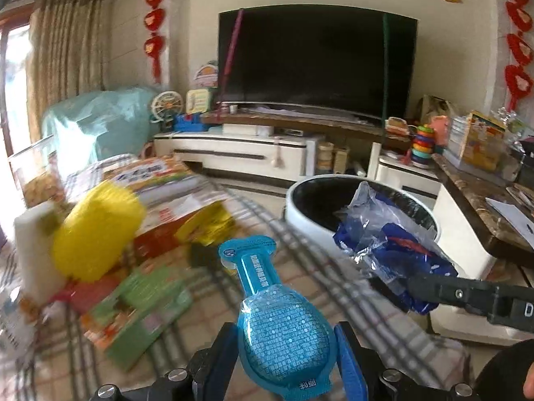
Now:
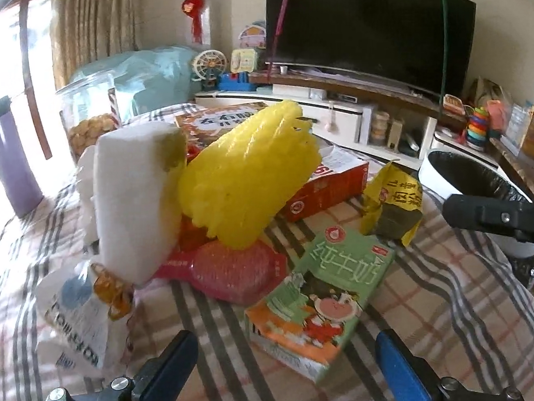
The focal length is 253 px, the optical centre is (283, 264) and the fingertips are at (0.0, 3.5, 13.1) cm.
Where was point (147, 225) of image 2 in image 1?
[41, 268]
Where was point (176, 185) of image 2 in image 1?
[53, 245]
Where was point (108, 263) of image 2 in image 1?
[27, 289]
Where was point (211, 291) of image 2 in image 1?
[77, 309]
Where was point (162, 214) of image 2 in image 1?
[50, 260]
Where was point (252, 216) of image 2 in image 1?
[96, 263]
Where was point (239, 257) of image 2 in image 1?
[94, 288]
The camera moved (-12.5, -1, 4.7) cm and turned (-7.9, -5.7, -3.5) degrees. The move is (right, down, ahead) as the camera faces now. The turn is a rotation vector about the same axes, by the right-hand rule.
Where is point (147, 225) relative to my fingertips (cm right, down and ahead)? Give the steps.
In image 1: (41, 268)
Lens distortion: too large to triangulate
Estimated depth ≈ 11.1 cm
Right of the camera ≈ -6.7 cm
Down from the camera ≈ -1.9 cm
From the fingertips = (right, down, depth) − fingertips = (-6.7, -1.9, 11.1) − (0.0, 3.5, 13.1) = (-6.7, -5.4, -2.0) cm
Would closing now pinch that exact spot? no
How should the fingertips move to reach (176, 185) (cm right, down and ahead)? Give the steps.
In image 1: (53, 245)
Lens distortion: too large to triangulate
Estimated depth ≈ 11.7 cm
Right of the camera ≈ -5.5 cm
Down from the camera ≈ -4.0 cm
From the fingertips = (right, down, depth) − fingertips = (-5.5, -4.0, 11.7) − (0.0, 3.5, 13.1) = (-5.5, -7.5, -1.4) cm
Would closing now pinch that exact spot? no
